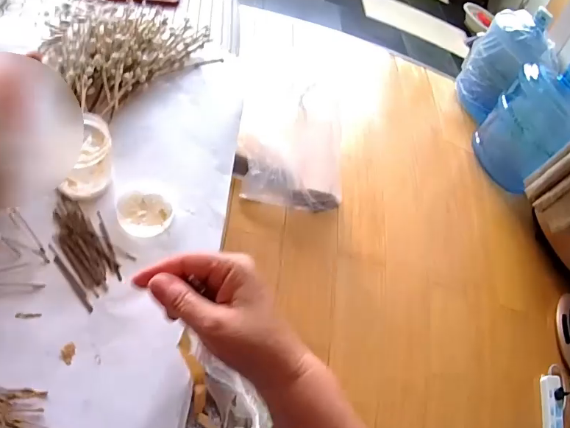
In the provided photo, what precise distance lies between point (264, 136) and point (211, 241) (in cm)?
59.4

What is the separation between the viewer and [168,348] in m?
0.41

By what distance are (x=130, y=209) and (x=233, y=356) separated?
251 millimetres

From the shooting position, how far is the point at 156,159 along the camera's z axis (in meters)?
0.52

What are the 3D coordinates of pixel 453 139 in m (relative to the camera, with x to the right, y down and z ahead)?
(0.579, -0.260, 1.436)

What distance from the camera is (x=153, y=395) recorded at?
37.9 cm

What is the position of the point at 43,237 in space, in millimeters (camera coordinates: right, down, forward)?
(-248, 20, 420)

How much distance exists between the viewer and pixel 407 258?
3.568 feet

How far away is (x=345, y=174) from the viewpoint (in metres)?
1.12

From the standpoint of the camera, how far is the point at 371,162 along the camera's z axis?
3.950ft

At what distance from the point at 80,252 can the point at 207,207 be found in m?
0.15

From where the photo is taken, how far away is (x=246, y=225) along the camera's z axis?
3.271 ft

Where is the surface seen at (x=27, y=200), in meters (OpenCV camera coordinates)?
(-0.267, -0.022, 0.422)

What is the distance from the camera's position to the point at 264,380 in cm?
28.7

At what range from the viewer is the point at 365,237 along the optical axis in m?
1.08
